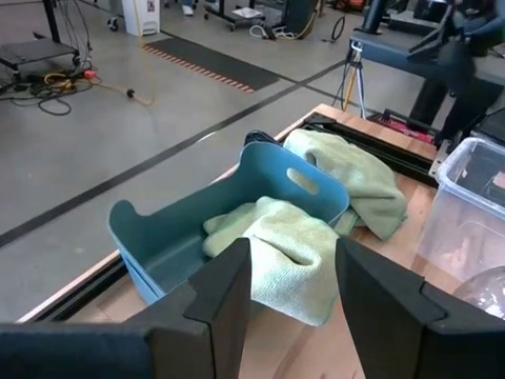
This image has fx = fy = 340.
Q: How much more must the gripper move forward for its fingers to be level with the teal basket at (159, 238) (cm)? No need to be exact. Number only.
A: 32
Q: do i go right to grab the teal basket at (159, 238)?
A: No.
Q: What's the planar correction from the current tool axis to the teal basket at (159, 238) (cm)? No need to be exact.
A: left by 15; down by 16
